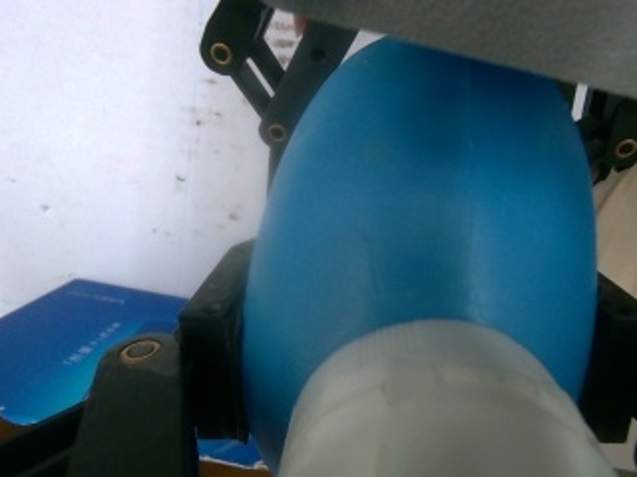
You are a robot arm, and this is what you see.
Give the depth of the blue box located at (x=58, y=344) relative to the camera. It's about 11.6 in away.
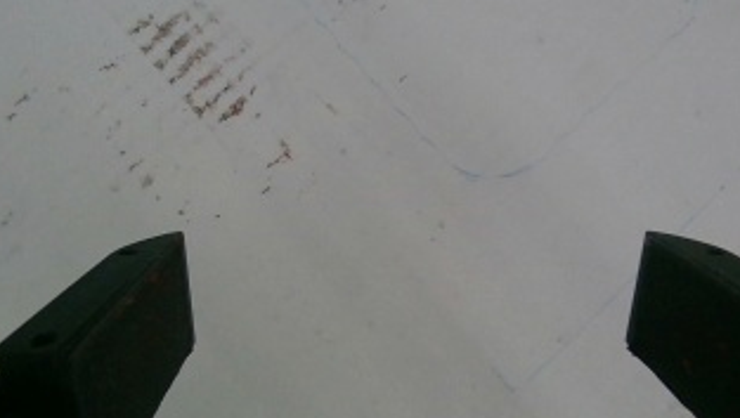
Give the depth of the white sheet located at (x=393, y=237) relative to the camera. It's about 9.7 in away.
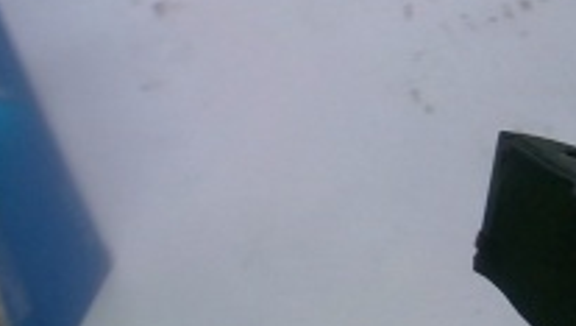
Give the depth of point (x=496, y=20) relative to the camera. It's about 13.6 in away.
